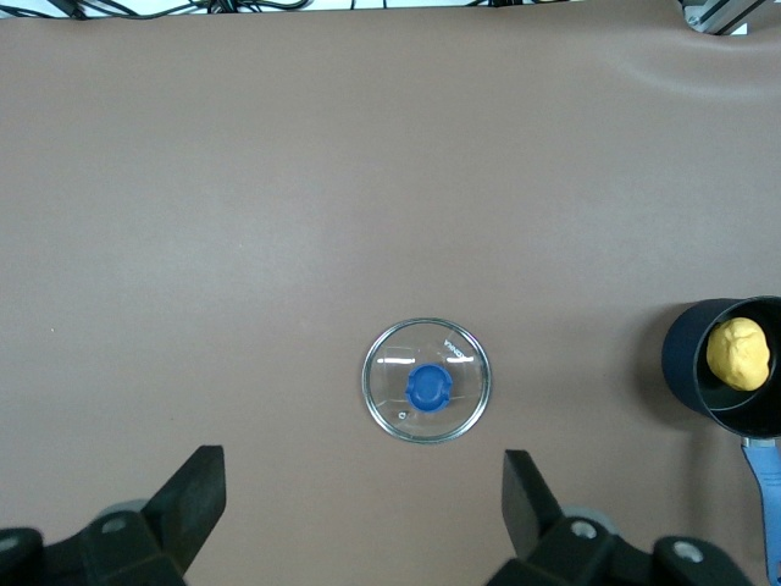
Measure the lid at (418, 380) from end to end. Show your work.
Physical size: about 17.3 cm
Endpoints: (363, 380), (489, 380)
Size in pixels = 489 - 363 = 126 px
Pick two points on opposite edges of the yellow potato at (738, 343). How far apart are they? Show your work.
Physical size: about 9.2 cm
Endpoints: (738, 318), (738, 390)
Size in pixels = 390 - 318 = 72 px
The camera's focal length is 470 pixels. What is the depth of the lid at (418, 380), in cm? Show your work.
Depth = focal length * physical size / size in pixels = 470 * 17.3 / 126 = 64.5 cm
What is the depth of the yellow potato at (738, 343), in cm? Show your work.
Depth = focal length * physical size / size in pixels = 470 * 9.2 / 72 = 60.1 cm
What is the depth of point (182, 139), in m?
0.647
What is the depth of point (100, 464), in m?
0.657
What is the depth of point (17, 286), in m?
0.655
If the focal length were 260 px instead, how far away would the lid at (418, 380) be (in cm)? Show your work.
Depth = focal length * physical size / size in pixels = 260 * 17.3 / 126 = 35.7 cm
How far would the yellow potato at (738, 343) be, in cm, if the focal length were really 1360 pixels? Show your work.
Depth = focal length * physical size / size in pixels = 1360 * 9.2 / 72 = 173.8 cm
